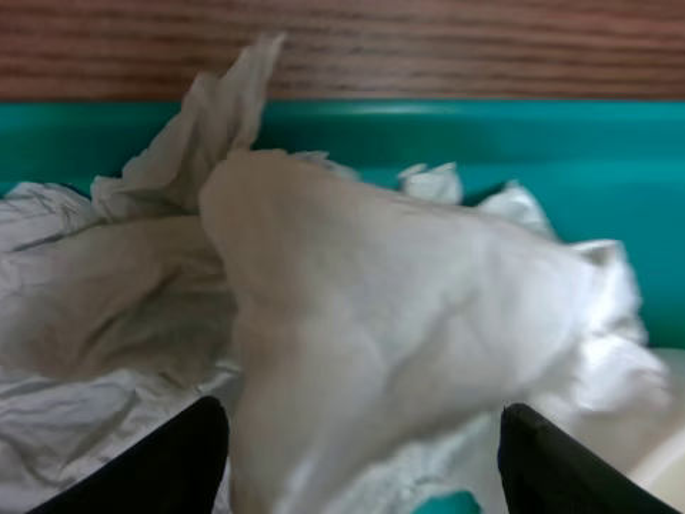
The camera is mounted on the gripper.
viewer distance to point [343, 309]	9.1 cm
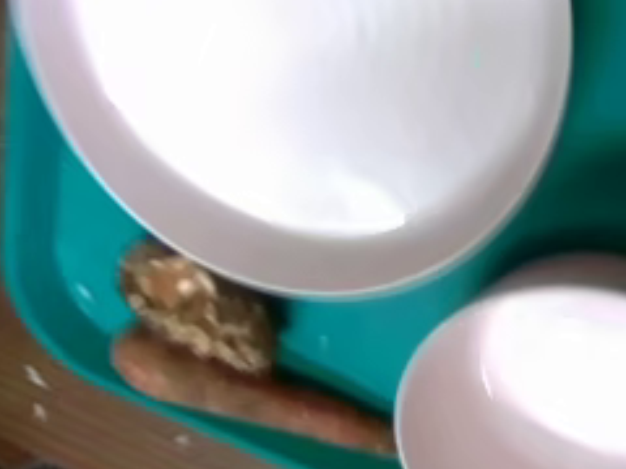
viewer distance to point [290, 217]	31.5 cm
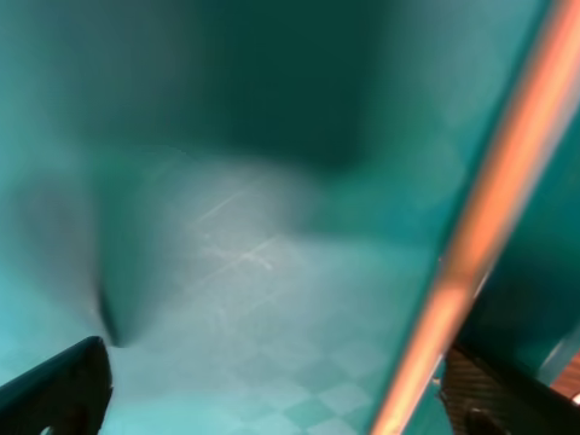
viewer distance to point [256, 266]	8.9 cm
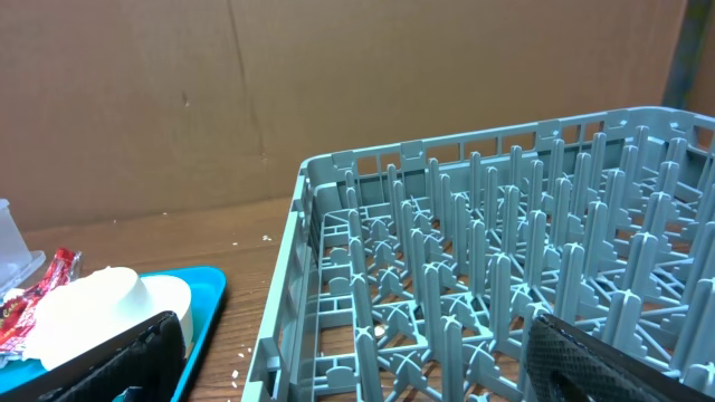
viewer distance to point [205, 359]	33.6 cm
